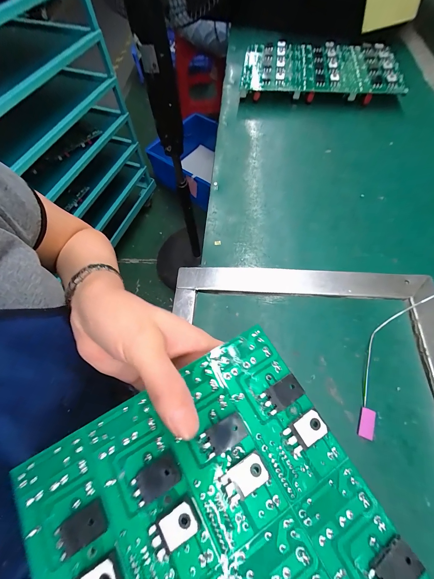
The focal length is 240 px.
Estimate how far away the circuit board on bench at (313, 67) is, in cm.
46.3
